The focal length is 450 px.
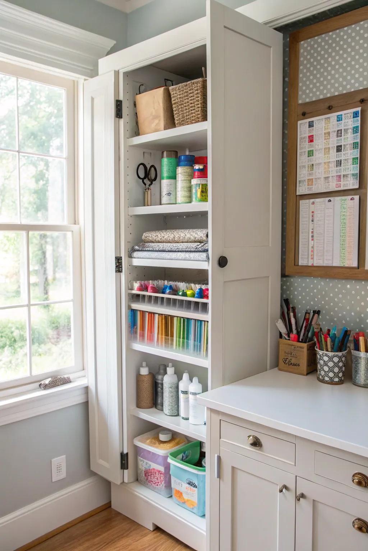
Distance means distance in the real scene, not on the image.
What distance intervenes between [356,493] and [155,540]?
1216 mm

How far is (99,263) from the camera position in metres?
2.25

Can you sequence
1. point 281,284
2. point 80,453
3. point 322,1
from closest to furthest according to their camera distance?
point 322,1 → point 281,284 → point 80,453

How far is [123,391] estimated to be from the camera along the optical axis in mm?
2199

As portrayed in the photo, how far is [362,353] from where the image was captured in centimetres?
161

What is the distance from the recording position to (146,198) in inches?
86.8

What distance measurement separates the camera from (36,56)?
6.98 feet

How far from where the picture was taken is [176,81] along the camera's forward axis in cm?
228

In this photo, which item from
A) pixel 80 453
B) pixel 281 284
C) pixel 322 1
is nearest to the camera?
pixel 322 1

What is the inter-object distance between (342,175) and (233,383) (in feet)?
2.99

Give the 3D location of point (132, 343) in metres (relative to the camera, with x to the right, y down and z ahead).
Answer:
(-0.25, 0.32, 2.15)

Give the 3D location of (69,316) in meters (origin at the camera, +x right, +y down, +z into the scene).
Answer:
(-0.61, 0.22, 2.42)

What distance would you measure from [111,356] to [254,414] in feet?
3.21

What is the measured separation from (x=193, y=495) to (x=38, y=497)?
799mm

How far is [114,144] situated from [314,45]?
95cm

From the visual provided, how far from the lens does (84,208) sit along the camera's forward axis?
2.31 metres

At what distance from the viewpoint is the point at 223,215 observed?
5.60 feet

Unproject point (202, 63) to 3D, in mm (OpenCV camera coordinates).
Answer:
(84, -963, 2051)

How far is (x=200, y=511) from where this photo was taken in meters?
1.95

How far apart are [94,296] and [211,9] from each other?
137 cm

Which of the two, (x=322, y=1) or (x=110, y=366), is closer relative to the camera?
(x=322, y=1)

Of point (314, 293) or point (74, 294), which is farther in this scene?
point (74, 294)
